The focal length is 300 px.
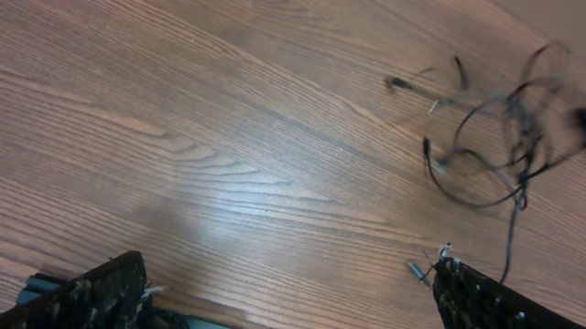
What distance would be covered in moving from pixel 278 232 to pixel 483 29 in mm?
593

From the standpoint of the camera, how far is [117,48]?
39.5 cm

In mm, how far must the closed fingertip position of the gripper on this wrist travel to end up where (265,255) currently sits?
331

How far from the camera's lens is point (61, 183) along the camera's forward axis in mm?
353

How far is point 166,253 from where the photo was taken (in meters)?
0.374

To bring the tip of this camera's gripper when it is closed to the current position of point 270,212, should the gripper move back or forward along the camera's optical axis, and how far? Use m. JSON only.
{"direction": "forward", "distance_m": 0.326}

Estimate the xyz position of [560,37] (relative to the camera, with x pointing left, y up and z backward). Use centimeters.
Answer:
(-61.7, 29.5, -68.3)

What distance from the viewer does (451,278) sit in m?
0.087

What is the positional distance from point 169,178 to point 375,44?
1.336 ft

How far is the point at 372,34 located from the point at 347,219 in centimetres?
32.8

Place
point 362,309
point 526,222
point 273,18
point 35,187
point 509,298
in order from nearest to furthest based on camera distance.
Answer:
point 509,298 → point 35,187 → point 362,309 → point 273,18 → point 526,222

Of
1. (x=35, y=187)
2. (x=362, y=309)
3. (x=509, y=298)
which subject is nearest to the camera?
(x=509, y=298)

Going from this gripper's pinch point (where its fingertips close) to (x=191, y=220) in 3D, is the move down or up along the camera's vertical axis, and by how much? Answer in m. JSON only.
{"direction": "down", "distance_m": 0.039}

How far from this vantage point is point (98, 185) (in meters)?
0.364

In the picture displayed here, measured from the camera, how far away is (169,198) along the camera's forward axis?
38.6 cm

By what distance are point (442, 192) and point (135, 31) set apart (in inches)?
21.30

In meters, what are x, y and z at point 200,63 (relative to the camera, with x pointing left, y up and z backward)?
(0.134, 0.146, -0.425)

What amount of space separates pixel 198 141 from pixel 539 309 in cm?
39.5

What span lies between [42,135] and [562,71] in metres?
0.978

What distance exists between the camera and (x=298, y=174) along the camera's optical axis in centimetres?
44.3

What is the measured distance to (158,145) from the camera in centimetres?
39.2

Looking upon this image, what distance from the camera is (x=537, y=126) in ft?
2.014

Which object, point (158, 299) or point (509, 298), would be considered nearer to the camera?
point (509, 298)

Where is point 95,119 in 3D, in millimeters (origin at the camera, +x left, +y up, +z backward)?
(252, 58, -374)

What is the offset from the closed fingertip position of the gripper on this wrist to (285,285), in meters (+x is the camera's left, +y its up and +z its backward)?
(0.011, -0.134, -0.317)

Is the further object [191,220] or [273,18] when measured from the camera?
[273,18]

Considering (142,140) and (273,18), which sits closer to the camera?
(142,140)
